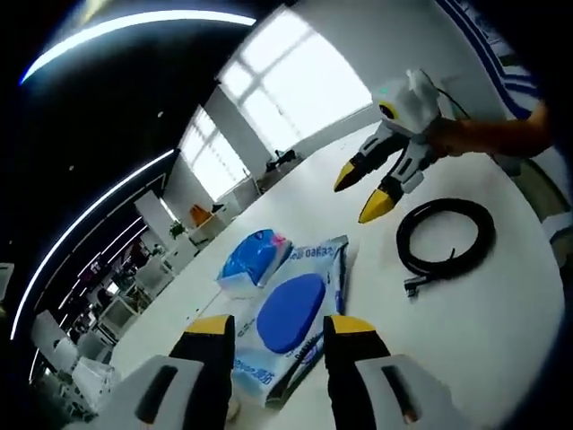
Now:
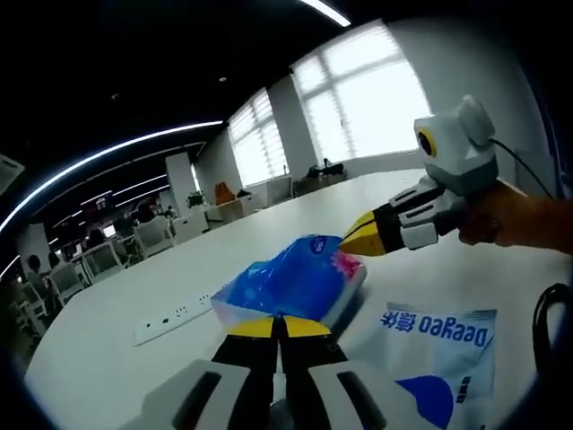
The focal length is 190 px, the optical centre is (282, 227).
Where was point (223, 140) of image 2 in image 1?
[180, 166]
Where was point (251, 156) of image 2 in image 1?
[211, 171]
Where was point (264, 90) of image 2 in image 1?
[200, 107]
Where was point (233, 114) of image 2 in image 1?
[181, 139]
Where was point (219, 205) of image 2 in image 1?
[199, 226]
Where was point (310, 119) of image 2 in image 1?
[250, 119]
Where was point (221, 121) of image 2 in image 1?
[172, 150]
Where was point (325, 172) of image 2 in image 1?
[281, 162]
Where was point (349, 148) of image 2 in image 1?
[294, 132]
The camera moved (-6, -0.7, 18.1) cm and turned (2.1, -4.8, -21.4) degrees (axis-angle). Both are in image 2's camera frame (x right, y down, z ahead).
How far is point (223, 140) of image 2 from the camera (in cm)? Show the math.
Match in image 1: (180, 166)
Lens distortion: too large to triangulate
Estimated depth ≈ 441.8 cm
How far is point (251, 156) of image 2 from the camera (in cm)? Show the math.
Match in image 1: (211, 171)
Lens distortion: too large to triangulate
Estimated depth ≈ 394.5 cm
